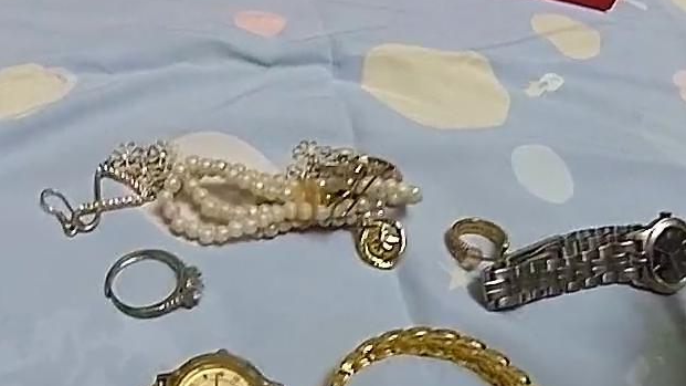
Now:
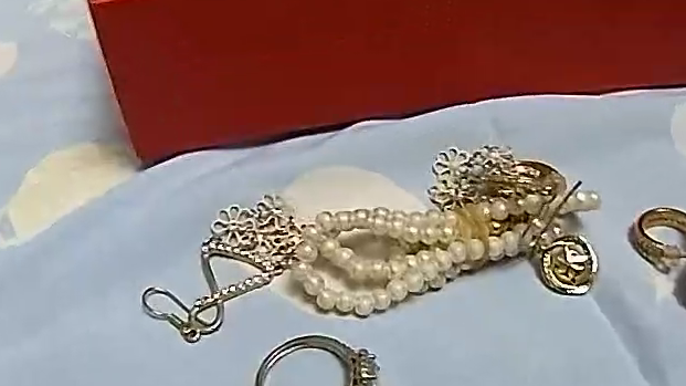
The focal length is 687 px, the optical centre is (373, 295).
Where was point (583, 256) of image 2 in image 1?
[395, 238]
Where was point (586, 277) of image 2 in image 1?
[393, 255]
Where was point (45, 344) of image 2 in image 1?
out of view
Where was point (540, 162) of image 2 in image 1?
[384, 160]
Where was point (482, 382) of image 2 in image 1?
[281, 314]
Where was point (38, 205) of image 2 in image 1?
out of view
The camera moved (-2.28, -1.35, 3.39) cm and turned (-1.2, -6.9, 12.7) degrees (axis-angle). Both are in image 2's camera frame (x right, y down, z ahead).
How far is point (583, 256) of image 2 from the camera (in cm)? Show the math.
Same point in image 1: (395, 238)
Lens distortion: too large to triangulate
Estimated depth ~ 14.9 cm
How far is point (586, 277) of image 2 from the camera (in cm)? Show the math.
Same point in image 1: (393, 255)
Lens distortion: too large to triangulate
Estimated depth ~ 14.7 cm
